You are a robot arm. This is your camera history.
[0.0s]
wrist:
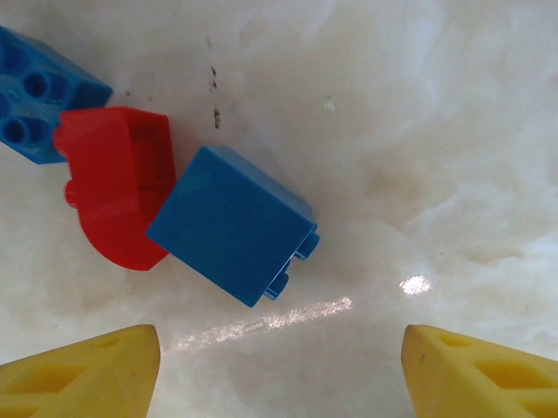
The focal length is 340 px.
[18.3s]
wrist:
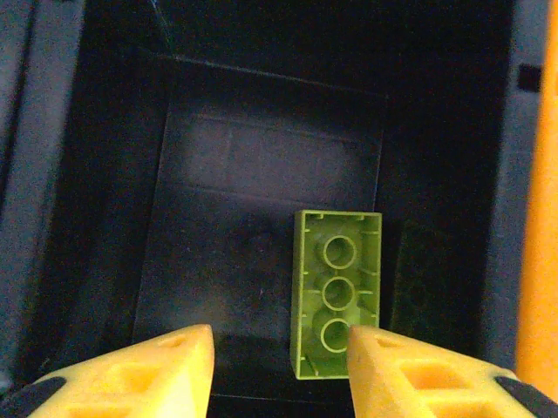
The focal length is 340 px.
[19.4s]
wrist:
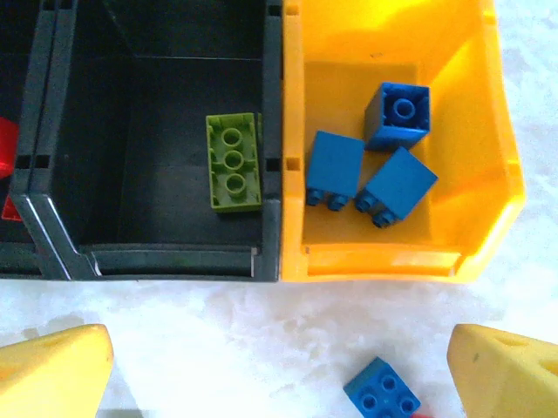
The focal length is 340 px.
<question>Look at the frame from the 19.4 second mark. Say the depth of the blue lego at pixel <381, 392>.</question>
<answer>8.0 inches</answer>
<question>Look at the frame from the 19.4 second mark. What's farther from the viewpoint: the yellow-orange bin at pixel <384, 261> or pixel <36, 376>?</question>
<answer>the yellow-orange bin at pixel <384, 261></answer>
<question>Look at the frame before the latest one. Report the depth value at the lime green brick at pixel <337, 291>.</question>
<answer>5.3 inches</answer>
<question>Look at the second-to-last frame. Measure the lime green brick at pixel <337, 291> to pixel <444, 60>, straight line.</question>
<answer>3.6 inches</answer>
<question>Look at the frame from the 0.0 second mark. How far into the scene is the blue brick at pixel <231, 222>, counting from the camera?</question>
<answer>3.8 inches</answer>
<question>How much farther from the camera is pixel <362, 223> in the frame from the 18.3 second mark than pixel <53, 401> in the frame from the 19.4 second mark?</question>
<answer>2.5 inches</answer>
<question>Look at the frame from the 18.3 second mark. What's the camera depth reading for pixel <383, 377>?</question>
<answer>2.6 inches</answer>
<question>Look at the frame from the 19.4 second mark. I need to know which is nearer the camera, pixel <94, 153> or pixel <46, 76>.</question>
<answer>pixel <46, 76></answer>
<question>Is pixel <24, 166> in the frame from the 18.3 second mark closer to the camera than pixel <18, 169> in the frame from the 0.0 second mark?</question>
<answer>yes</answer>
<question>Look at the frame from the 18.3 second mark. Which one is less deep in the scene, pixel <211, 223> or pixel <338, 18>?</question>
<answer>pixel <338, 18></answer>
